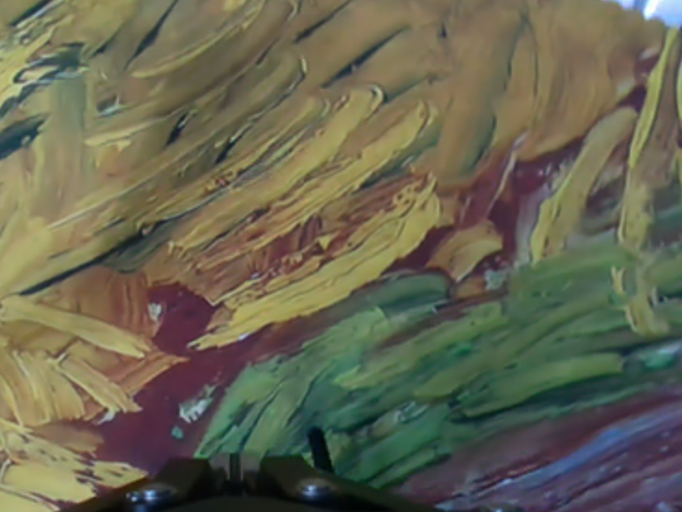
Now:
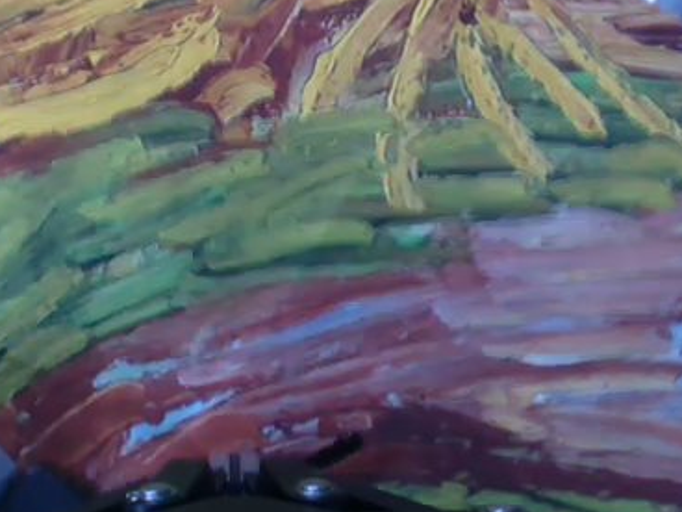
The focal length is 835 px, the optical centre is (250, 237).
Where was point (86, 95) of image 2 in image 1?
[323, 278]
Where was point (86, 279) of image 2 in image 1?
[353, 442]
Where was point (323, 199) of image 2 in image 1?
[566, 337]
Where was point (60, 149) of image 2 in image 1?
[308, 330]
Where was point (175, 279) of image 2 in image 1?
[436, 430]
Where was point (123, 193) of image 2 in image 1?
[373, 361]
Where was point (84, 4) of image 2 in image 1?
[306, 195]
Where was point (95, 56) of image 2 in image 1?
[325, 241]
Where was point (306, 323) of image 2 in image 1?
[569, 454]
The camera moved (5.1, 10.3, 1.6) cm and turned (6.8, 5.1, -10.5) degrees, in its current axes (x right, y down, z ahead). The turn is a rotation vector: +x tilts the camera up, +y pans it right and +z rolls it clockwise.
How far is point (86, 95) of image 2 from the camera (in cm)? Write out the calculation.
Match in image 1: (323, 278)
Lens distortion: small
Without the rotation = (323, 278) rotated by (-6.8, -5.1, 10.5) degrees = (231, 384)
Shift in y = 384 - 95 = 289 px
Pixels from centre = 384 - 237 = 147 px
Depth = (focal length * move down - pixels from centre * move ahead) / shift = (835 * 10.3 - 147 * 1.6) / 289 = (8600.5 - 235.2) / 289 = 8365.3 / 289 = 28.9 cm
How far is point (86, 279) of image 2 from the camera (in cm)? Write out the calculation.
Match in image 1: (353, 442)
Lens distortion: small
Without the rotation = (353, 442) rotated by (-6.8, -5.1, 10.5) degrees = (231, 558)
Shift in y = 558 - 279 = 279 px
Pixels from centre = 558 - 237 = 321 px
Depth = (focal length * move down - pixels from centre * move ahead) / shift = (835 * 10.3 - 321 * 1.6) / 279 = (8600.5 - 513.6) / 279 = 8086.9 / 279 = 29.0 cm
